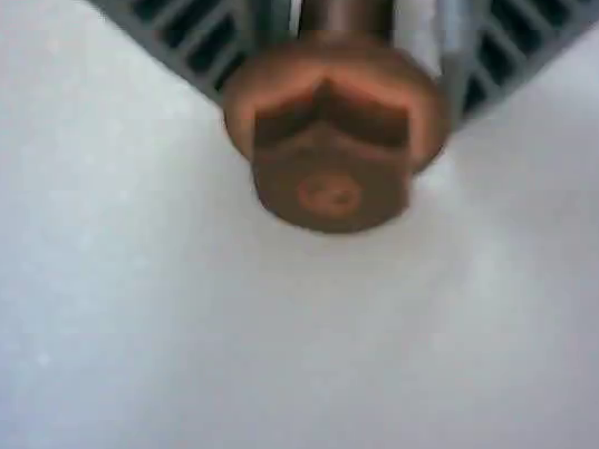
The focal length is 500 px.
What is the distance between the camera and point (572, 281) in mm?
154

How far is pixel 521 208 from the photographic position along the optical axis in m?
0.14

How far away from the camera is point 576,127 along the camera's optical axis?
0.13m

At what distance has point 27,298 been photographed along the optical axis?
14.7 cm

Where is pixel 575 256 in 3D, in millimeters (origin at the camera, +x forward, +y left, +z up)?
(151, -80, -9)

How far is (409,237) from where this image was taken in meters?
0.15

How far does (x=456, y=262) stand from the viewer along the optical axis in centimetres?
15.0

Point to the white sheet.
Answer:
(87, 348)

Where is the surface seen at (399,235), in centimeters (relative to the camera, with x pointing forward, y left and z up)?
(14.5, -2.9, -0.3)

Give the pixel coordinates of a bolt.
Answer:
(332, 143)

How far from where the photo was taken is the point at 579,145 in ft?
0.45

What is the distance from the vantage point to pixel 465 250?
14.8cm
